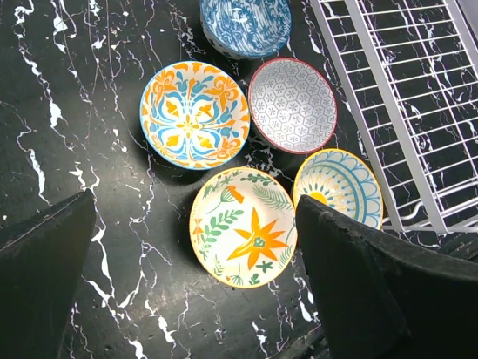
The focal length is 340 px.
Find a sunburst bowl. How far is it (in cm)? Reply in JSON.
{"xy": [243, 231], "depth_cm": 39.7}
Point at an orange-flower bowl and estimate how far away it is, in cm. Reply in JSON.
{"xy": [195, 116], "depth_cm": 41.0}
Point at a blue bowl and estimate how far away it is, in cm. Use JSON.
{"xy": [245, 13], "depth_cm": 45.4}
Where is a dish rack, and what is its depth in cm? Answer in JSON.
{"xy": [400, 42], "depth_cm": 54.8}
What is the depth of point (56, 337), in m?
0.107
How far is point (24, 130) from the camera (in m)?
0.362
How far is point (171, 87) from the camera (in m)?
0.389
